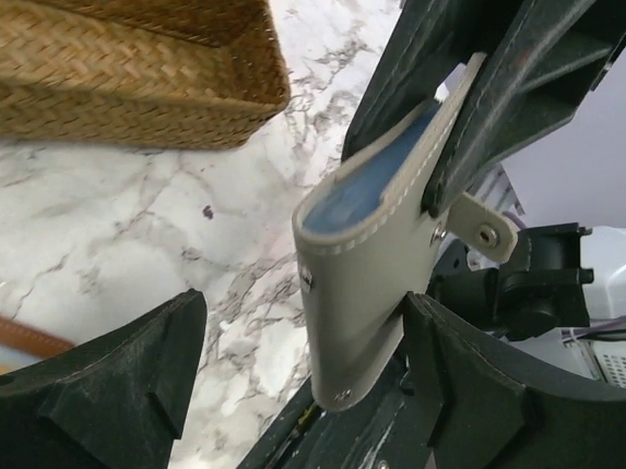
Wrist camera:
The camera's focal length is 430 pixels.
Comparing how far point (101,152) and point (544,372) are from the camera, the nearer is point (544,372).
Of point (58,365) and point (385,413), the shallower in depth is point (58,365).
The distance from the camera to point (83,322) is 0.223 metres.
